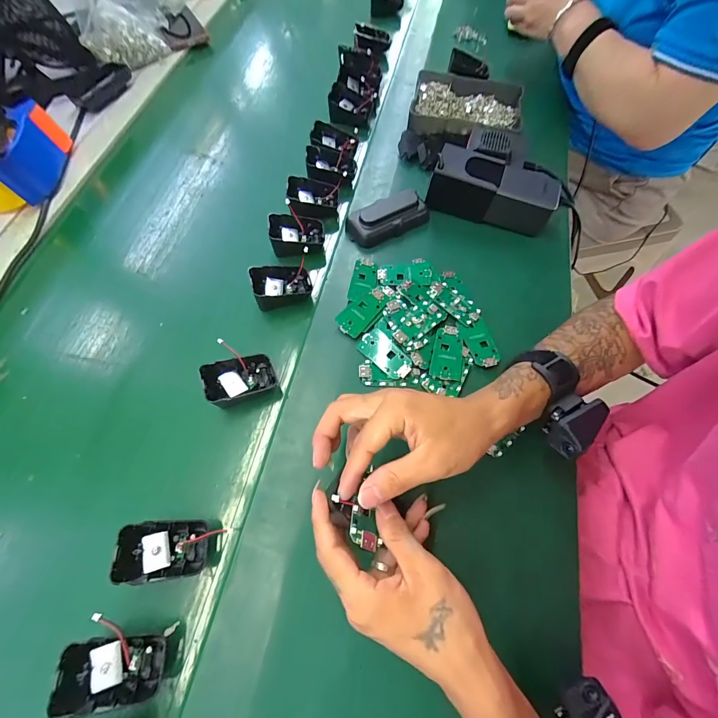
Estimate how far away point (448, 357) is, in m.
0.378
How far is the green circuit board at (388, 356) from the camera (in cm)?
38.1
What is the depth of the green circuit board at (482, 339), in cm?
39.1
